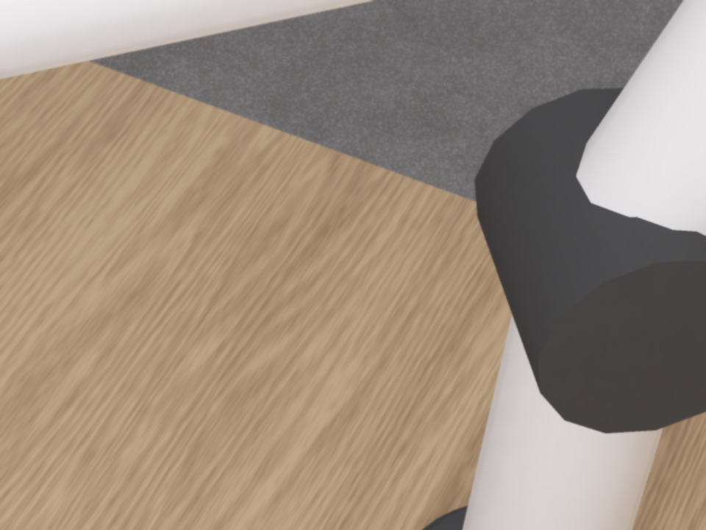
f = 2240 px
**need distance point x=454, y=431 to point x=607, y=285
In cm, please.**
Around 26.6 centimeters.

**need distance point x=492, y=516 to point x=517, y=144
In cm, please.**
Around 13.0 centimeters.

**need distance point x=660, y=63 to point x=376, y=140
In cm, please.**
Around 140.1 centimeters.

